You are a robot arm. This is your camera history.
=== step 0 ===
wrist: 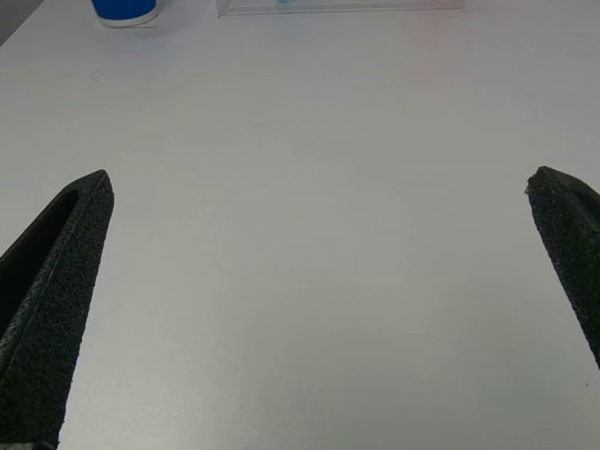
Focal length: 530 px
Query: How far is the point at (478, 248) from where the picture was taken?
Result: 0.288 m.
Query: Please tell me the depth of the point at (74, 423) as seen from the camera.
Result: That's 0.224 m.
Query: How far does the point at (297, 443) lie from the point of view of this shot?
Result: Estimated at 0.217 m.
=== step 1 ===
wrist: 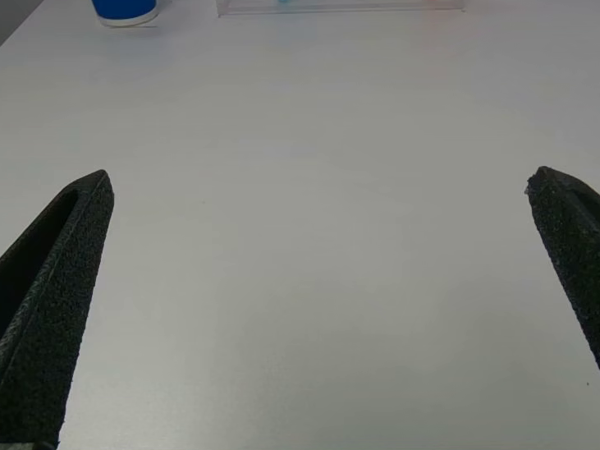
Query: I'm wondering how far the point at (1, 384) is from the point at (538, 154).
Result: Just about 0.343 m.
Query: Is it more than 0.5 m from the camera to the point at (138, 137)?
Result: no
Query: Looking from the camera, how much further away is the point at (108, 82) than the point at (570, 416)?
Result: 0.203 m farther.
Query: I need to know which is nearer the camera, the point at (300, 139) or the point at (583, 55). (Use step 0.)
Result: Looks like the point at (300, 139).
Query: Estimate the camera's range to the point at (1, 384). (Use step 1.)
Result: Looks like 0.070 m.
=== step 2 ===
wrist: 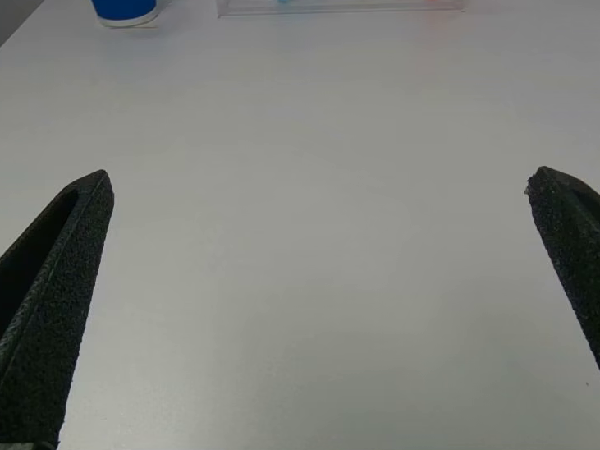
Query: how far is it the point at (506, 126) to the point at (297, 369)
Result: roughly 0.235 m
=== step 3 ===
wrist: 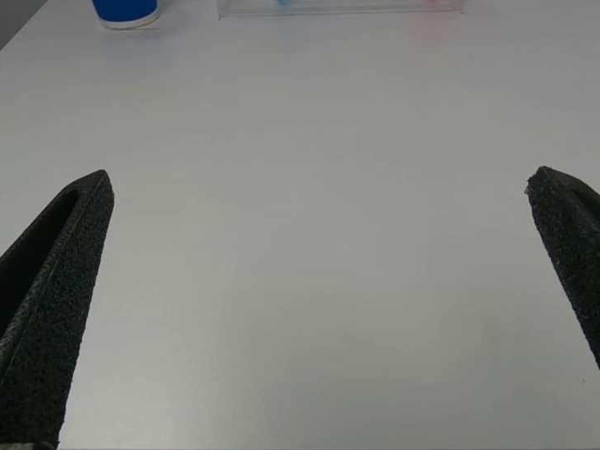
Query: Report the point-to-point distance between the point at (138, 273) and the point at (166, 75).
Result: It comes to 0.216 m.
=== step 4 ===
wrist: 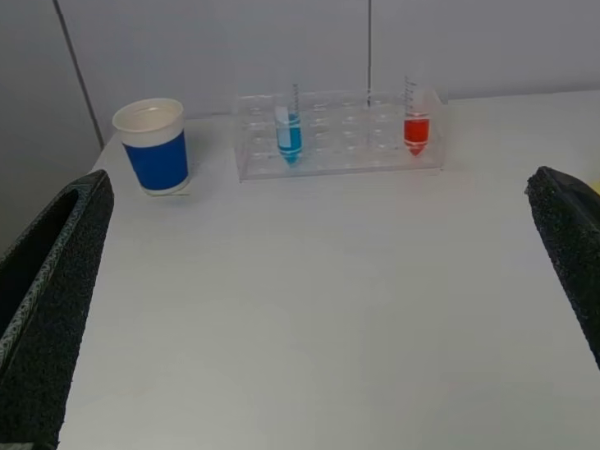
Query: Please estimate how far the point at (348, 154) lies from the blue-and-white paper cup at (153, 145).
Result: About 0.225 m apart.
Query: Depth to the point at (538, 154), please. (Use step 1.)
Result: Roughly 0.345 m from the viewpoint.
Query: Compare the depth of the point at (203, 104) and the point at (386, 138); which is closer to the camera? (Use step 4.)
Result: The nearer one is the point at (386, 138).
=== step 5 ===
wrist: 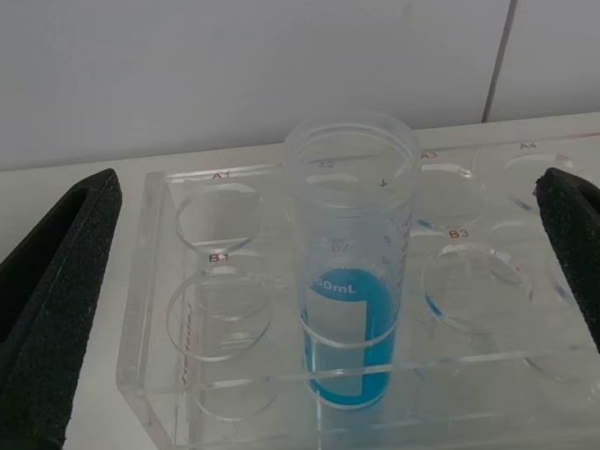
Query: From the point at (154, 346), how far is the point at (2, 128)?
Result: My estimate is 0.172 m.
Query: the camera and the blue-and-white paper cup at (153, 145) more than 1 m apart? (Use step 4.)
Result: no
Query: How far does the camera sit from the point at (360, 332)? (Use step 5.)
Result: The depth is 0.148 m.
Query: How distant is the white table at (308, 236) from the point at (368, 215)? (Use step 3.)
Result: 0.039 m
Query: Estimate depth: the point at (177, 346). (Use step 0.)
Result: Depth: 0.250 m.
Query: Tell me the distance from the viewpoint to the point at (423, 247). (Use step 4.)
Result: Looks like 0.517 m.
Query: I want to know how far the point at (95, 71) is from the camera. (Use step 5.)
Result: Close to 0.271 m.
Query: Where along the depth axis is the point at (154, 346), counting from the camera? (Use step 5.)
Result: Around 0.213 m.
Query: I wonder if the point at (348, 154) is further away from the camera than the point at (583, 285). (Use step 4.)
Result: yes
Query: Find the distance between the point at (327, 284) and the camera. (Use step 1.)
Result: It's 0.274 m away.
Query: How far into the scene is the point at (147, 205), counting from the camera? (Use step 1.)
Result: The camera is 0.320 m from the point at (147, 205).
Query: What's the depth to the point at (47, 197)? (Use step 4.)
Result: Close to 0.924 m.
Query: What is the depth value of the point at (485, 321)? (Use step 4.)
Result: Estimated at 0.445 m.
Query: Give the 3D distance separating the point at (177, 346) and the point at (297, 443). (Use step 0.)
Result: approx 0.072 m
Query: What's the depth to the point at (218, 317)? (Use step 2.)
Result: 0.261 m, roughly.
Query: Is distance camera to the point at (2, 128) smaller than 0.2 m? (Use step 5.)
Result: no
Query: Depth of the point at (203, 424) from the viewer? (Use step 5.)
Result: I'd estimate 0.205 m.
